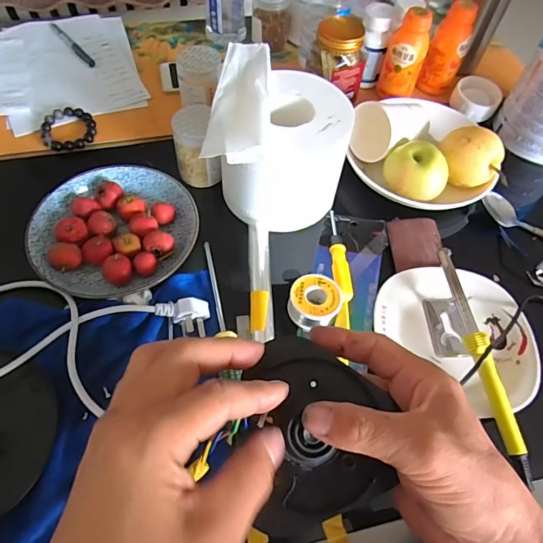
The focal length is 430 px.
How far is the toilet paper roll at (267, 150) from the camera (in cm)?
50.8
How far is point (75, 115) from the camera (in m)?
0.581
